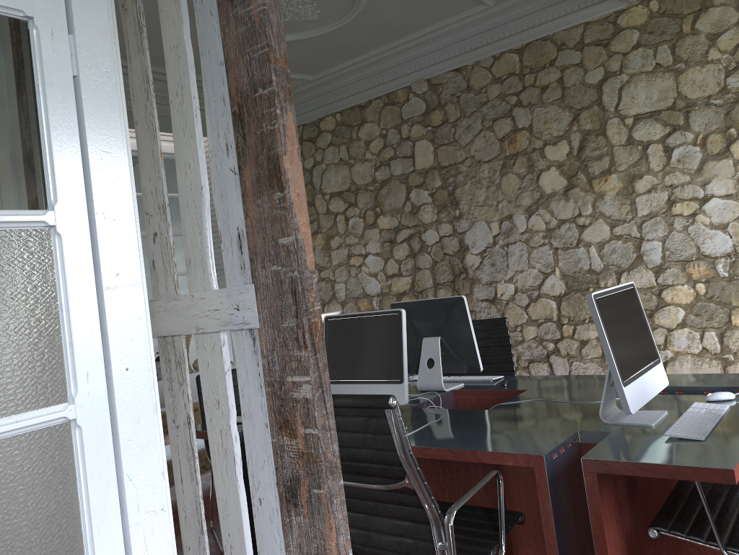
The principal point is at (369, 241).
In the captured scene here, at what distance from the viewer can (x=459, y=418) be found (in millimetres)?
2709

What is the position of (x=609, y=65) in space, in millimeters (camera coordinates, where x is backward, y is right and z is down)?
(-3923, 1473, -1081)

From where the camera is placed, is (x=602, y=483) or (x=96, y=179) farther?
(x=602, y=483)

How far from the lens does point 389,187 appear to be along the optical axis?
501 centimetres

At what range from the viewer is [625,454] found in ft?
6.38

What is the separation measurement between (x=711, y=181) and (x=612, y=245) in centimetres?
66

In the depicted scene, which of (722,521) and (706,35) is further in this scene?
(706,35)

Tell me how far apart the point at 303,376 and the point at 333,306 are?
3.81 m

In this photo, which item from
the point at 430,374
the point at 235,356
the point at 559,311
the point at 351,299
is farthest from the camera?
the point at 351,299

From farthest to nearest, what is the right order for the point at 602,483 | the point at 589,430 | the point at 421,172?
the point at 421,172
the point at 589,430
the point at 602,483

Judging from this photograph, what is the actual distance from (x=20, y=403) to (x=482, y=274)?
354 centimetres

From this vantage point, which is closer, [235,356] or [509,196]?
[235,356]

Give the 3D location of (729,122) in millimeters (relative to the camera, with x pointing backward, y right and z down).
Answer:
(-3531, 1988, -658)

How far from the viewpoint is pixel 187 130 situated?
189 cm

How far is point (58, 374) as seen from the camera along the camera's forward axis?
55.5 inches

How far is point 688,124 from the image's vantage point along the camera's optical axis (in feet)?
12.0

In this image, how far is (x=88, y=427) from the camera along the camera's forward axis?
4.68 ft

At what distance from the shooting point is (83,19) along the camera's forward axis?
1.55 m

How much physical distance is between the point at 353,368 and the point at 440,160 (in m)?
2.19

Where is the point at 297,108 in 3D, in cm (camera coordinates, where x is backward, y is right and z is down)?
(-551, -62, -114)

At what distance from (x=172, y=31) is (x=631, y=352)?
188 cm

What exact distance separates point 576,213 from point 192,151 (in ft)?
9.46

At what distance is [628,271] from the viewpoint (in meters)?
3.90
